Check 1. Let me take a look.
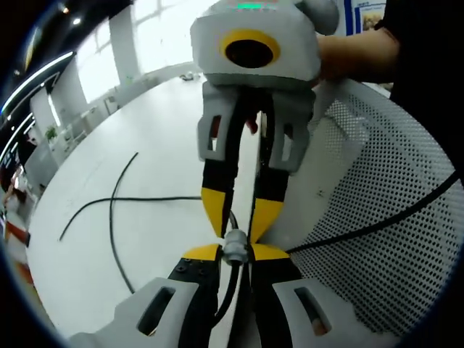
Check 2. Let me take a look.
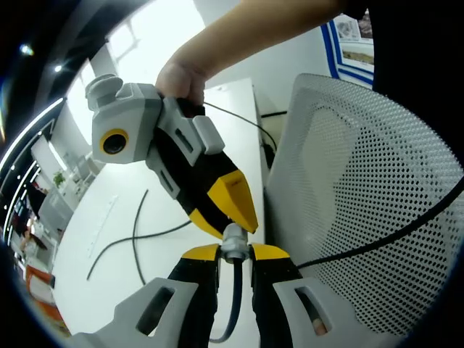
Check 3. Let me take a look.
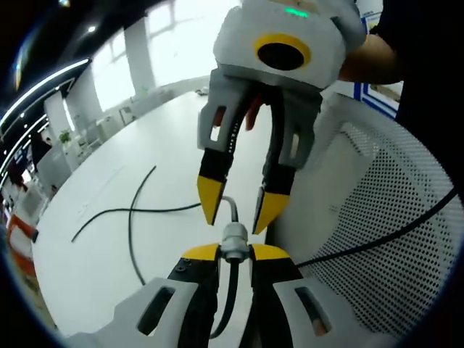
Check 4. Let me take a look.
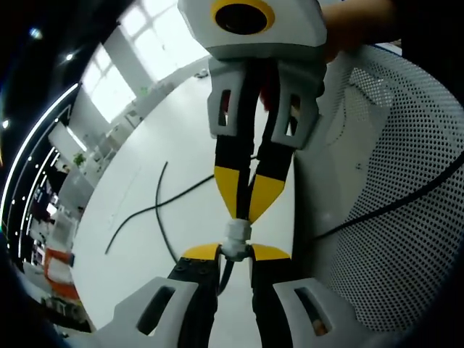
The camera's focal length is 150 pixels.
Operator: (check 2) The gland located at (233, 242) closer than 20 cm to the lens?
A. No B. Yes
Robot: B.
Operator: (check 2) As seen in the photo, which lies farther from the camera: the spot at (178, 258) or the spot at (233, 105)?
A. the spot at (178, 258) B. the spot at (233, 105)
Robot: B.
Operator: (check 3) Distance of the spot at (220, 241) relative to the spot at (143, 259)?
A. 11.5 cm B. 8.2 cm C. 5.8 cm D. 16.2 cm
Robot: D.
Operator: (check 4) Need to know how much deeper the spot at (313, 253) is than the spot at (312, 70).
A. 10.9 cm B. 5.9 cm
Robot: A.
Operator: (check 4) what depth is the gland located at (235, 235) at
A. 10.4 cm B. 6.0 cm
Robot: A.
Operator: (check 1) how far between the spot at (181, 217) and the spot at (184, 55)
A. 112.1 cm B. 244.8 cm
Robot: B.
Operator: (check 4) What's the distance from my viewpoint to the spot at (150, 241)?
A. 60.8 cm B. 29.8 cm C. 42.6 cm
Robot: B.
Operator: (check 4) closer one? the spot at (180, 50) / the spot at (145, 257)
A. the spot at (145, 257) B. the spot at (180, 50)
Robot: A.
